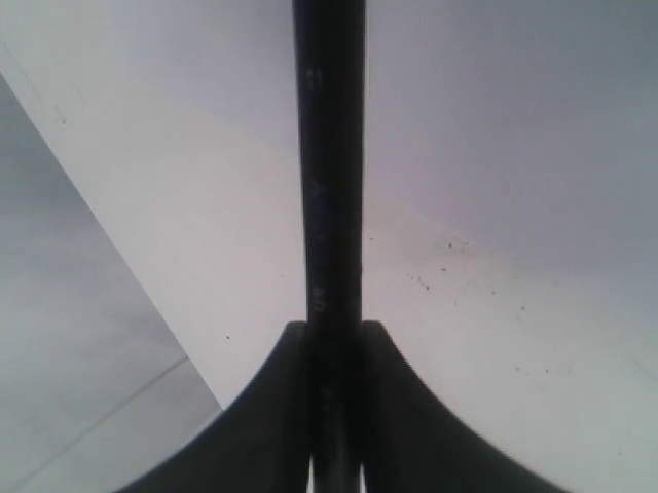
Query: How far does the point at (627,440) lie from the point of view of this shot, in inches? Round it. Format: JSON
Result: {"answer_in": 5}
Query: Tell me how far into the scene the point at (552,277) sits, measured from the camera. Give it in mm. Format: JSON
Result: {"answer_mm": 124}
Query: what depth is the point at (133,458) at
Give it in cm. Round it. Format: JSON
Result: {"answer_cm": 34}
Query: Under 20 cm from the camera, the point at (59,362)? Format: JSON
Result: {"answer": false}
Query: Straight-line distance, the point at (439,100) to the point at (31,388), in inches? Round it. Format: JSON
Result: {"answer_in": 13}
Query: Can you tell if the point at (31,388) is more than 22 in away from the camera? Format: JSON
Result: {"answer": false}
